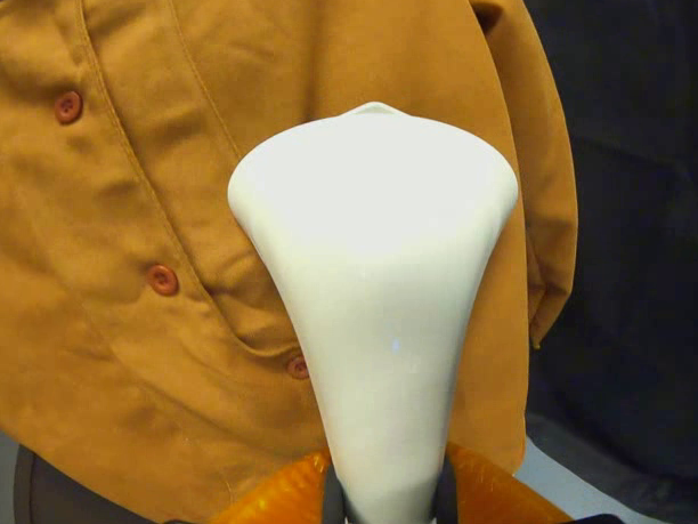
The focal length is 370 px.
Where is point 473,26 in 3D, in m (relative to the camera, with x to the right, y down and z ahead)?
(0.051, -0.122, 0.128)

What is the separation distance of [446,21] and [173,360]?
0.21m

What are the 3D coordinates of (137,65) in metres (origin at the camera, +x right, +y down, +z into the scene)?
(-0.084, -0.088, 0.107)

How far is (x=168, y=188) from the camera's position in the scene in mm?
133

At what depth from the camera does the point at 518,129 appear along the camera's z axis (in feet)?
0.57

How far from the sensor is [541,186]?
7.57 inches

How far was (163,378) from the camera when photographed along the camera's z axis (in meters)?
0.16

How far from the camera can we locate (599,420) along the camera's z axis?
0.62 m

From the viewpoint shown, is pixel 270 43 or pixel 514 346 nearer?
pixel 270 43

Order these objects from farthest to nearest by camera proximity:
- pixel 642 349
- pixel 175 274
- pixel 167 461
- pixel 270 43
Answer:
1. pixel 642 349
2. pixel 167 461
3. pixel 175 274
4. pixel 270 43

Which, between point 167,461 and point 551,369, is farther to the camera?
point 551,369

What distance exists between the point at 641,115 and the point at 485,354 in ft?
1.49

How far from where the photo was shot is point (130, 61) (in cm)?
10.5

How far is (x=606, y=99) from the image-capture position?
388 millimetres

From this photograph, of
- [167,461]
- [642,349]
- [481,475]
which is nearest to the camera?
[481,475]

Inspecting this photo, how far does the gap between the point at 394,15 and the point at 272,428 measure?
233 millimetres

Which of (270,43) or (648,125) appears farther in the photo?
(648,125)

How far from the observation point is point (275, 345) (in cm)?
16.3

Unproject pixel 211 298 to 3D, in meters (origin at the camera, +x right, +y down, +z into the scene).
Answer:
(-0.058, 0.017, 0.149)

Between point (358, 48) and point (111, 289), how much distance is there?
155mm

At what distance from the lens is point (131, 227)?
132 mm

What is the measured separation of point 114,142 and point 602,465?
3.543 ft
